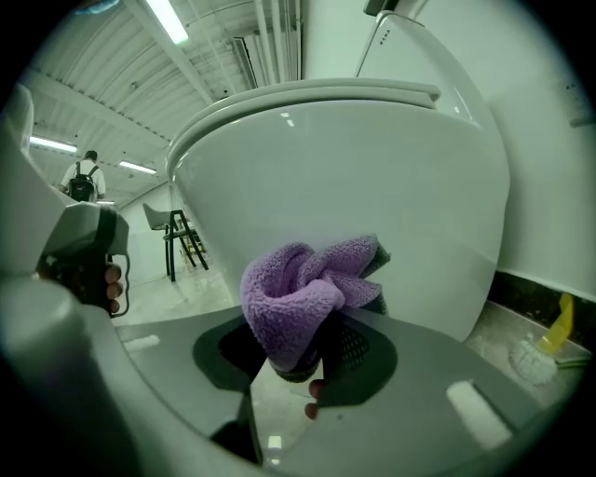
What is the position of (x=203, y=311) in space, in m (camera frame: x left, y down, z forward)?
(0.423, 0.355, 0.507)

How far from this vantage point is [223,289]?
0.738 m

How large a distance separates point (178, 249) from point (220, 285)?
162.5cm

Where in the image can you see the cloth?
[301,293]

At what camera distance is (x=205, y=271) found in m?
1.197

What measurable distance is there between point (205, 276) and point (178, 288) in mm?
259

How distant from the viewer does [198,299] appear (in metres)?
0.627

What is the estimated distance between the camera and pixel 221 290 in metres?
0.731

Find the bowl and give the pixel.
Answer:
(372, 157)

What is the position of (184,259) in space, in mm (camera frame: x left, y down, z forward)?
(1708, 412, 1758)

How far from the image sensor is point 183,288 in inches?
31.42

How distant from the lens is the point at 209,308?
0.528m

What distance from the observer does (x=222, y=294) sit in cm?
66.5

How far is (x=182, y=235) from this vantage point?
1137 millimetres
